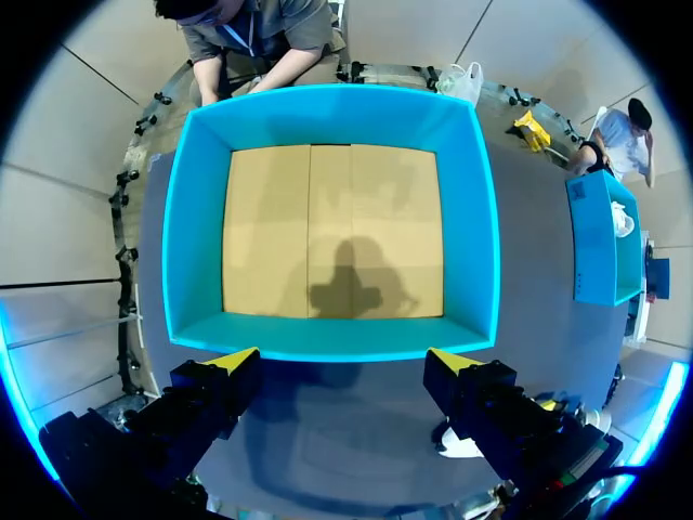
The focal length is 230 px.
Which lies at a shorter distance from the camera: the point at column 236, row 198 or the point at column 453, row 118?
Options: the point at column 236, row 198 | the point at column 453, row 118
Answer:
the point at column 453, row 118
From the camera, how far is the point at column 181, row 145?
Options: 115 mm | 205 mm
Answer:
205 mm
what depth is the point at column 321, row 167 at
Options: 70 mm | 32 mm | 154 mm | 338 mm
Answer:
338 mm
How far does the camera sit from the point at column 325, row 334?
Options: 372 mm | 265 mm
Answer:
265 mm
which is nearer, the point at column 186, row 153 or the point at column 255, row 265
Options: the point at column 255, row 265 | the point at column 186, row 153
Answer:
the point at column 186, row 153
